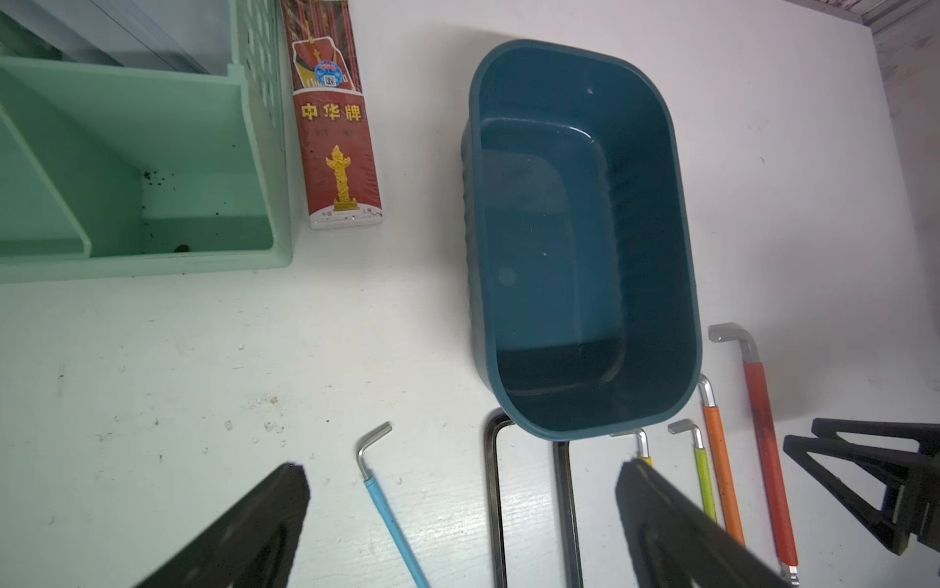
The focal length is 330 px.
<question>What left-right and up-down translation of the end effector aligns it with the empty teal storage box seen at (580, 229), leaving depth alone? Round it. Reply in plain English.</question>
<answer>Depth aside, aligning with the empty teal storage box seen at (580, 229) needs a move of 10 cm right and 0 cm up.</answer>
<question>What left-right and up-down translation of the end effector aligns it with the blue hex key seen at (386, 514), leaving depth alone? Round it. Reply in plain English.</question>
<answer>Depth aside, aligning with the blue hex key seen at (386, 514) needs a move of 5 cm left and 14 cm down.</answer>
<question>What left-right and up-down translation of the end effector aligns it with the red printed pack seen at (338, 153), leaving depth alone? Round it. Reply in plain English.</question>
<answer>Depth aside, aligning with the red printed pack seen at (338, 153) needs a move of 9 cm left and 6 cm up.</answer>
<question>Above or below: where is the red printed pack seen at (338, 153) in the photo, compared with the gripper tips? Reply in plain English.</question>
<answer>In the photo, the red printed pack seen at (338, 153) is above the gripper tips.</answer>
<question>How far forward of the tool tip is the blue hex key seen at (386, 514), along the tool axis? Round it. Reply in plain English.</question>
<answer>Measured along the approach axis, the fingertips are short of the blue hex key seen at (386, 514) by 7 cm.</answer>
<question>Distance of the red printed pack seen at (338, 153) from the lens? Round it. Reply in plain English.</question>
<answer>As far as I can tell, the red printed pack seen at (338, 153) is 23 cm from the camera.</answer>
